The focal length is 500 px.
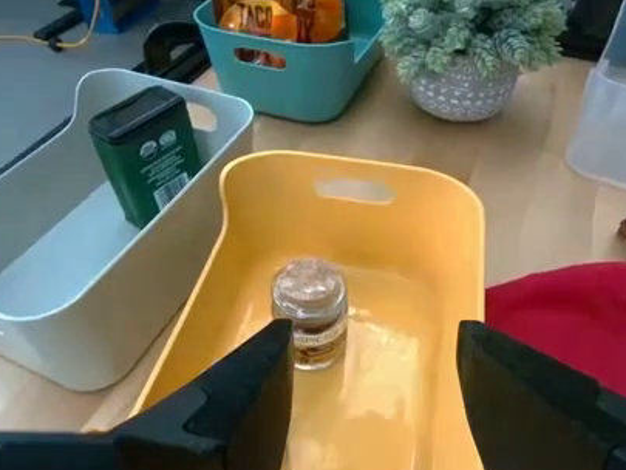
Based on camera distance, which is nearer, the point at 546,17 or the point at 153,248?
the point at 153,248

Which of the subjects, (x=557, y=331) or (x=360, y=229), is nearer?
(x=557, y=331)

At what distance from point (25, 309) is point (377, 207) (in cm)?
22.7

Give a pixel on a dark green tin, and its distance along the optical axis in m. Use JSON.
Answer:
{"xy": [144, 158], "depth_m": 0.320}

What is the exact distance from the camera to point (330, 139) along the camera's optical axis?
0.436 meters

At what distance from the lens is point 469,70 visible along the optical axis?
393 mm

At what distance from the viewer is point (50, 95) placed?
2190mm

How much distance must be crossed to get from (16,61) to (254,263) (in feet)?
8.752

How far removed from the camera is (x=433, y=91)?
1.373 ft

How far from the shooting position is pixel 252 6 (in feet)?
1.384

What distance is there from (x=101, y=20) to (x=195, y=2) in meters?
0.553

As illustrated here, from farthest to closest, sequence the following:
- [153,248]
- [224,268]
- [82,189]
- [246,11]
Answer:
[246,11] > [82,189] > [224,268] > [153,248]

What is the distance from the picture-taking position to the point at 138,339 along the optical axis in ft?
0.898

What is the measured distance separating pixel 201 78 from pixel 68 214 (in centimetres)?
21.0

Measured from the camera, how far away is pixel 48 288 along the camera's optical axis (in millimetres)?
322

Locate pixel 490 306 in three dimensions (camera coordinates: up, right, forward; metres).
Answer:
(-0.039, 0.097, 0.272)

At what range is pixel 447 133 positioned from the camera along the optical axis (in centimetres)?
43.9

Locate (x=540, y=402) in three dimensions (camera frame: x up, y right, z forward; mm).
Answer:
(-24, 32, 70)
